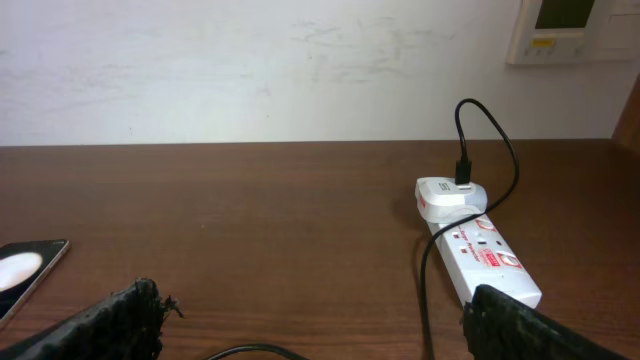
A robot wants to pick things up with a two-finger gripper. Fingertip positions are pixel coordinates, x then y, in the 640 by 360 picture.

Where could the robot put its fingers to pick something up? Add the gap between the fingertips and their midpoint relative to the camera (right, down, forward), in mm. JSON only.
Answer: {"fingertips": [[445, 175], [477, 176]], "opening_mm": 36, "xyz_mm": [163, -3, 365]}

